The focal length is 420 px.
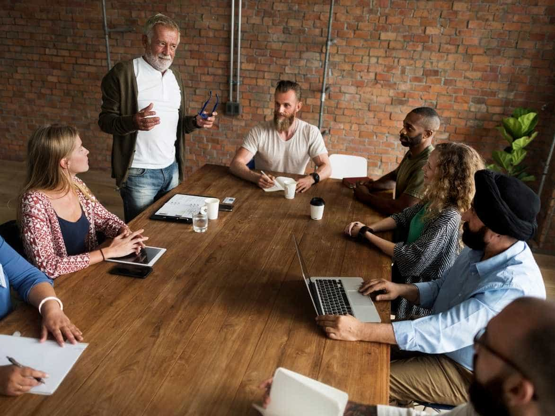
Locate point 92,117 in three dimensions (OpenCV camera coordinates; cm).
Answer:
(-224, -110, 507)

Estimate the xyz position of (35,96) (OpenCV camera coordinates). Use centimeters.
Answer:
(-298, -138, 514)

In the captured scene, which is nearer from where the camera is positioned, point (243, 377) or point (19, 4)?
point (243, 377)

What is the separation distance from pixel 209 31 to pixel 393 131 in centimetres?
226

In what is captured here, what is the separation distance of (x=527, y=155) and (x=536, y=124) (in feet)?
1.01

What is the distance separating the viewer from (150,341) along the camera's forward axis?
4.45ft

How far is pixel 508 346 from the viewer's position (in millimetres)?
777

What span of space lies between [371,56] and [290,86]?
166 cm

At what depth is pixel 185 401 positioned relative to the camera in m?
1.14

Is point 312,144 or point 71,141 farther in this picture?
point 312,144

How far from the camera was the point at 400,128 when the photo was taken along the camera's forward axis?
174 inches

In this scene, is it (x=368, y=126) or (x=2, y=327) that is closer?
(x=2, y=327)

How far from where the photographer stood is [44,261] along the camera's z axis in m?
1.66

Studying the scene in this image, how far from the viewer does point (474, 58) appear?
4.08m

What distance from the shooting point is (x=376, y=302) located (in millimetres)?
1651

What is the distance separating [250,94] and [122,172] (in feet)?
7.07

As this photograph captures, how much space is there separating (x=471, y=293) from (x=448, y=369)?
12.9 inches

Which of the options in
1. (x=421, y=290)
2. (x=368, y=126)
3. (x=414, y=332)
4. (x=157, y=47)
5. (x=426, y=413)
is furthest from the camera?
(x=368, y=126)

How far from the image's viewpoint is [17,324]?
1385 mm

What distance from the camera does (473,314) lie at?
1.46 m

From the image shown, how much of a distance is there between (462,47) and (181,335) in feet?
13.0

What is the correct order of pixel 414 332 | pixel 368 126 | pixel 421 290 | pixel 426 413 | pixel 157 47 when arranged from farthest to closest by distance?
pixel 368 126, pixel 157 47, pixel 421 290, pixel 414 332, pixel 426 413

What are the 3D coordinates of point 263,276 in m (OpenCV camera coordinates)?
(-0.06, 0.29, 1.77)
